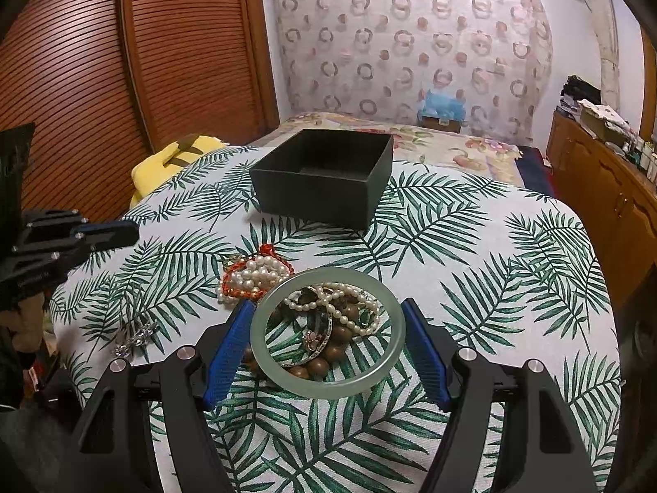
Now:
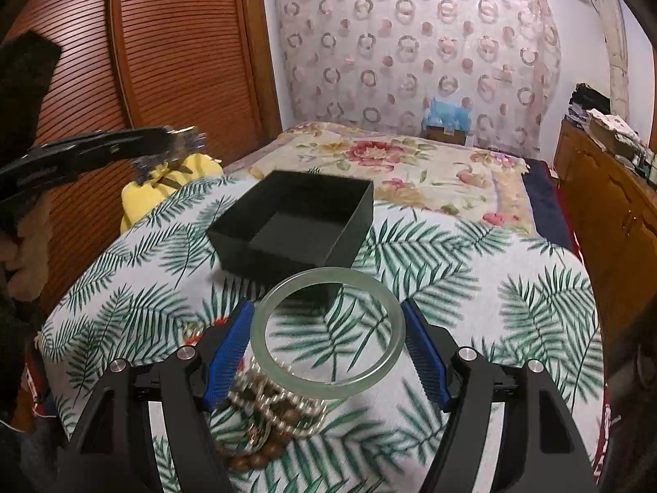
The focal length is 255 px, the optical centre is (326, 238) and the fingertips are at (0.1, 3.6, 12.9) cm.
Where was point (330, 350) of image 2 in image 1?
[373, 261]
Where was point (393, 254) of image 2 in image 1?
[412, 194]
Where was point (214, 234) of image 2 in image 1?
[259, 170]
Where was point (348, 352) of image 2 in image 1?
[390, 263]
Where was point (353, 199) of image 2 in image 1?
[376, 152]
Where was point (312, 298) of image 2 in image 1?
[350, 223]
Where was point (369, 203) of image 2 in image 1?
[389, 157]
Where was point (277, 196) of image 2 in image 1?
[303, 153]
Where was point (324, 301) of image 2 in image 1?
[363, 223]
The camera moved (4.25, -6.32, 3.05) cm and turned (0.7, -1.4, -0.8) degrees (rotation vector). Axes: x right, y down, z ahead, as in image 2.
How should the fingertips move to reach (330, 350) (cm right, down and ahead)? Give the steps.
Match in image 1: (373, 261)
Lens distortion: too large to triangulate
Estimated depth ≈ 18.5 cm
Right of the camera ≈ 0.3 cm
Down from the camera ≈ 8.7 cm
Offset = (right, down, depth) − fingertips = (0.3, 8.7, 18.5) − (0.1, 3.6, 12.9) = (0.2, 5.1, 5.6) cm
Between the fingers? no
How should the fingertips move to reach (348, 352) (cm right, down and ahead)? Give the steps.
Match in image 1: (390, 263)
Lens distortion: too large to triangulate
Estimated depth ≈ 18.2 cm
Right of the camera ≈ 1.7 cm
Down from the camera ≈ 8.8 cm
Offset = (right, down, depth) − fingertips = (1.7, 8.8, 18.2) − (0.1, 3.6, 12.9) = (1.6, 5.2, 5.3) cm
Between the fingers? no
